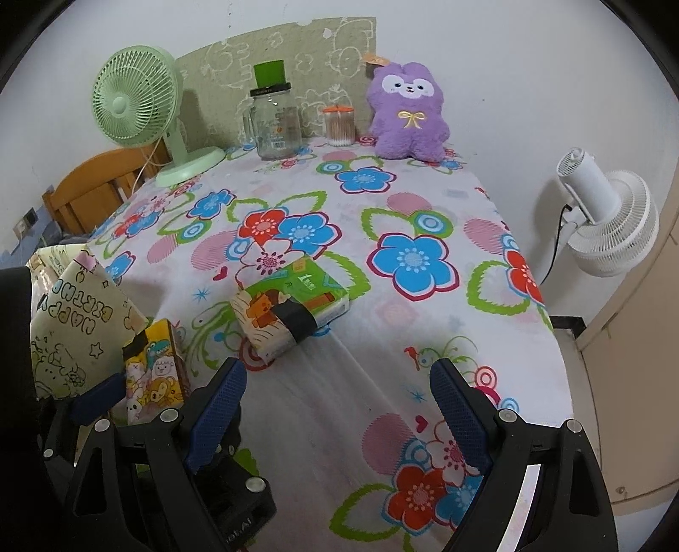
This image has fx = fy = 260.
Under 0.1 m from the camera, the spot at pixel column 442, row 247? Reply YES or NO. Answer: NO.
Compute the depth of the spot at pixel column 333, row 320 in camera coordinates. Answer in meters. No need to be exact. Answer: I'd estimate 0.19 m.
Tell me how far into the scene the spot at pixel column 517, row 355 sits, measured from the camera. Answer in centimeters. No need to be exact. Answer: Around 15 cm.
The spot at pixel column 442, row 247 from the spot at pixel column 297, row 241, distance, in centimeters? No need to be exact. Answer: Close to 14 cm.
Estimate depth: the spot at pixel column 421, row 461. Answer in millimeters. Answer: It's 118 mm away.
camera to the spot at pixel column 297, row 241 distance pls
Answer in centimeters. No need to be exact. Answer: 25 cm.
